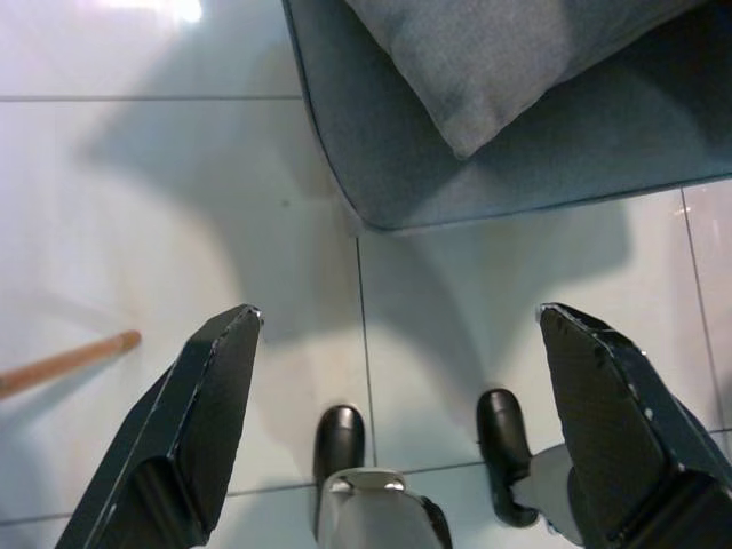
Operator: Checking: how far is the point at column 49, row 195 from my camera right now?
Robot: about 24.6 in
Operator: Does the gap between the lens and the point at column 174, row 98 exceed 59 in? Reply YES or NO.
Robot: NO
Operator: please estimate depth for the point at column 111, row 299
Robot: about 24.7 in
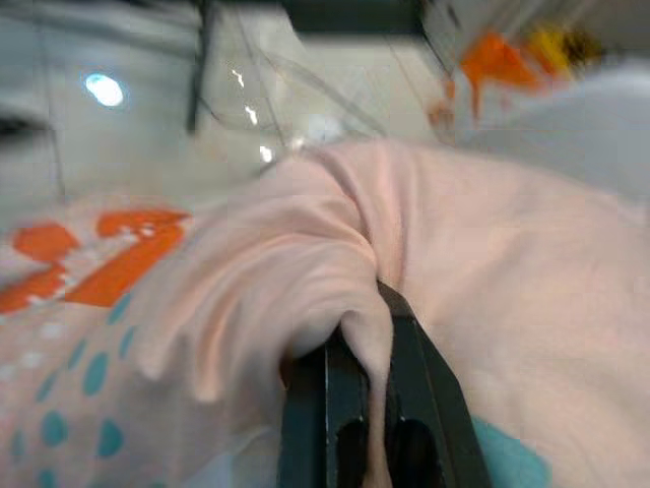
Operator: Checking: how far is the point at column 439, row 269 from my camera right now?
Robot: about 4.5 in
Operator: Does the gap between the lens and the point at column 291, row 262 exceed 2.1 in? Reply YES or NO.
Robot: YES
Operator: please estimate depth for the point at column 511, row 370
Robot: about 3.3 in
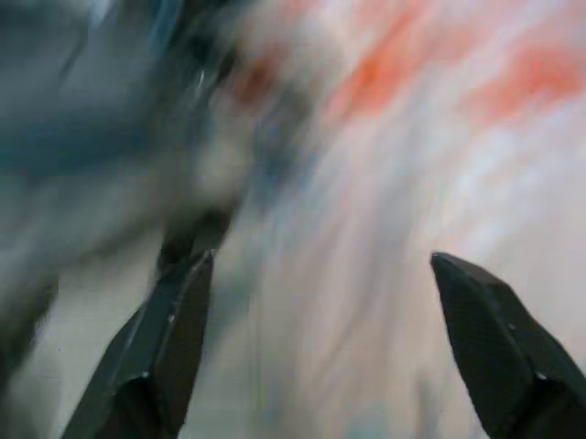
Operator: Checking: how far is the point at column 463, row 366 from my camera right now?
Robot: about 3.7 in
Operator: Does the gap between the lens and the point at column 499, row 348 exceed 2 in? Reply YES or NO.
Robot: YES
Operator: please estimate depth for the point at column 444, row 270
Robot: about 3.9 in
